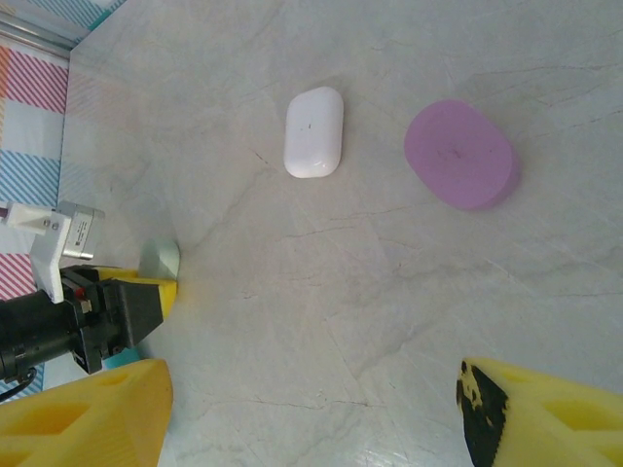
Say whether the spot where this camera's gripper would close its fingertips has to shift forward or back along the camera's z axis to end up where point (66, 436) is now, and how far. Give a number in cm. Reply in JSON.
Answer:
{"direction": "back", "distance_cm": 3.3}

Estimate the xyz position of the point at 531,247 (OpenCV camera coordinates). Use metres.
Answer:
(0.107, 0.006, 0.181)

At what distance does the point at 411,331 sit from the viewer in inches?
8.56

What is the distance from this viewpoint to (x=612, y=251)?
161mm

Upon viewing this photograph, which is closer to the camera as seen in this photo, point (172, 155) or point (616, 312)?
point (616, 312)

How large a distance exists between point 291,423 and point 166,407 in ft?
0.666

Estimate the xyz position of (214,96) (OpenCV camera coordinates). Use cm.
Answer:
(-8.8, -13.1, 36.3)

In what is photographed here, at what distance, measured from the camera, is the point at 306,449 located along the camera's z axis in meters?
0.261

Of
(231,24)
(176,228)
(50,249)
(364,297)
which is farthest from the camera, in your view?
(176,228)

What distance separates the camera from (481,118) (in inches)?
6.92

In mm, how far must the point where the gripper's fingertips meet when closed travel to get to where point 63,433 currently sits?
52

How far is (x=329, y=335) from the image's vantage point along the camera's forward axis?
0.255 meters

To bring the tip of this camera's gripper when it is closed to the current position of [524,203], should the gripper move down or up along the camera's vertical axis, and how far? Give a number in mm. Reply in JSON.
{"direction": "up", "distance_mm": 50}

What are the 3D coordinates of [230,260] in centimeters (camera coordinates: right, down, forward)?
(-6.6, 2.2, 32.9)

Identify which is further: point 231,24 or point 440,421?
point 231,24

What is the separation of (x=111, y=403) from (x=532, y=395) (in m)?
0.077

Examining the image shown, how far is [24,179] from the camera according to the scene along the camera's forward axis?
663mm

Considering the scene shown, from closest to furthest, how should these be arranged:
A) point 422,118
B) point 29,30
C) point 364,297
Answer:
point 422,118 < point 364,297 < point 29,30

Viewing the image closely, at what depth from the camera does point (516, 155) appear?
0.616 ft

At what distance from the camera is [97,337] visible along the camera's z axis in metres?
0.302

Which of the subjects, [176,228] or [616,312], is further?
[176,228]

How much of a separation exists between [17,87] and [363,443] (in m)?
0.784

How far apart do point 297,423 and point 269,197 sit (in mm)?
168

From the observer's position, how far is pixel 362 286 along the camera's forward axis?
0.790 ft

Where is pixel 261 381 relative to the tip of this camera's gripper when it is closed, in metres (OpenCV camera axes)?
(-0.037, 0.078, 0.201)

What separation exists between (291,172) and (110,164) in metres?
0.357

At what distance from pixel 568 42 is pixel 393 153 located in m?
0.097
